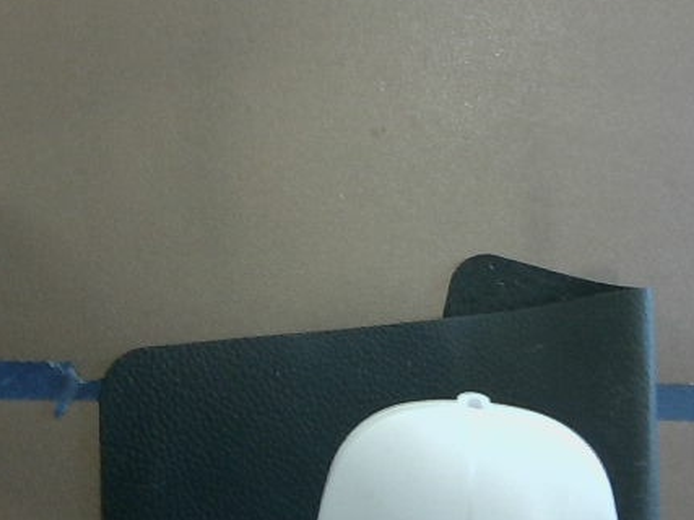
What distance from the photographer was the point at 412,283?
0.213 metres

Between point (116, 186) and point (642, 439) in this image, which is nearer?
point (642, 439)

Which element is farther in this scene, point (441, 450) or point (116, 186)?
point (116, 186)

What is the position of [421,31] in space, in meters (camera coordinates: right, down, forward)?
(0.023, -0.072, 0.234)

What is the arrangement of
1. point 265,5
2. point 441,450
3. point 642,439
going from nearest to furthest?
1. point 441,450
2. point 642,439
3. point 265,5

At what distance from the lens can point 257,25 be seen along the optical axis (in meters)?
0.231

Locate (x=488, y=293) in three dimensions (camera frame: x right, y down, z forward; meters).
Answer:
(0.040, 0.009, 0.211)

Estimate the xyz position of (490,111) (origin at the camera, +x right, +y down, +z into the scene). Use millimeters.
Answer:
(44, -46, 228)

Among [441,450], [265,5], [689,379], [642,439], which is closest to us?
[441,450]

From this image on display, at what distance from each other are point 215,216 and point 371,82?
0.062 meters

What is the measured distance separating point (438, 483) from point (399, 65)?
0.444ft

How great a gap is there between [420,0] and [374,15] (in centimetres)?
1.6

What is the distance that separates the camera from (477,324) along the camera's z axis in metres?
0.204

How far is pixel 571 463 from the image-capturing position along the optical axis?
0.467 feet

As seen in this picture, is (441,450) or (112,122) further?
(112,122)

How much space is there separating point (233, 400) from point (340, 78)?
9.9 centimetres

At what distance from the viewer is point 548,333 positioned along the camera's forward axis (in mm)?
201

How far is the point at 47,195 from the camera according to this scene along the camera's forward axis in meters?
0.213

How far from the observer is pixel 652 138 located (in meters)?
0.229

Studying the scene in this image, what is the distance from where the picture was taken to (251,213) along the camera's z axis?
21.5cm

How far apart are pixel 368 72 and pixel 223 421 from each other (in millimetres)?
110

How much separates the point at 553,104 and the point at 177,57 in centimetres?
11.5

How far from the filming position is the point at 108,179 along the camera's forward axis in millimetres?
216
